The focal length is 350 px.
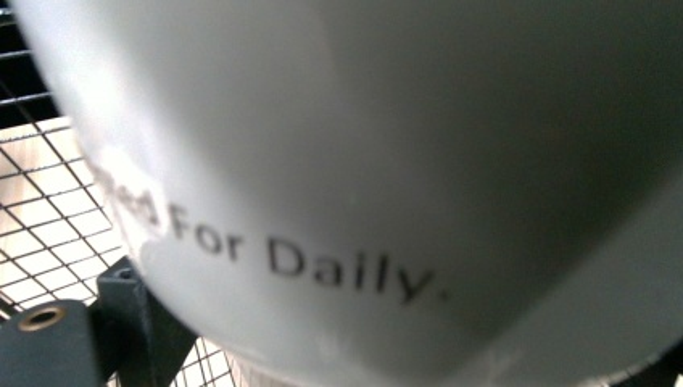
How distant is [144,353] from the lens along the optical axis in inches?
2.75

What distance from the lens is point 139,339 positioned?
69mm

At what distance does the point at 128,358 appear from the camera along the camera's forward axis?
70mm

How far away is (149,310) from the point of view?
69 millimetres

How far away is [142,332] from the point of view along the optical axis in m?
0.069

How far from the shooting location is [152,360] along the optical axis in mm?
70
